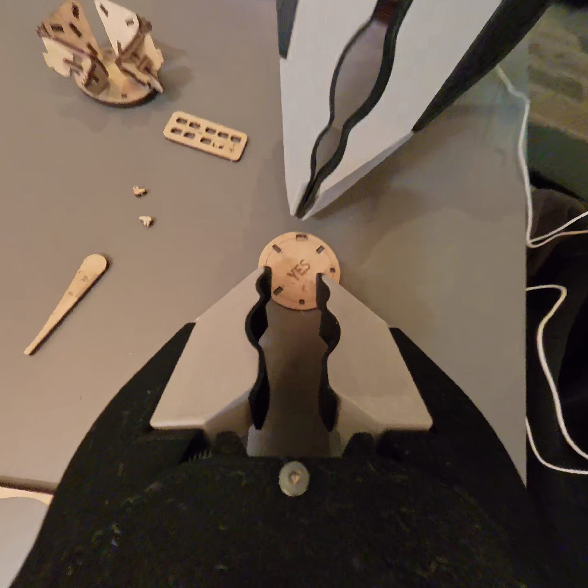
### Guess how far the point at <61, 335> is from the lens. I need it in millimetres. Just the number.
140

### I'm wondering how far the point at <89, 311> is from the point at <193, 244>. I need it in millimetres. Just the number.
67

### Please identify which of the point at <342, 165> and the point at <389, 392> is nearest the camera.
point at <389, 392>

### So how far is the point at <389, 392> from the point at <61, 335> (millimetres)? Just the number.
164

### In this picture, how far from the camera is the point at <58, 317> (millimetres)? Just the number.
139

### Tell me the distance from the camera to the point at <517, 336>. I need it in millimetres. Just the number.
178

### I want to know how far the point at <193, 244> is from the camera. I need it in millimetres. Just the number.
166

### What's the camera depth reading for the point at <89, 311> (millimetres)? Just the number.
145

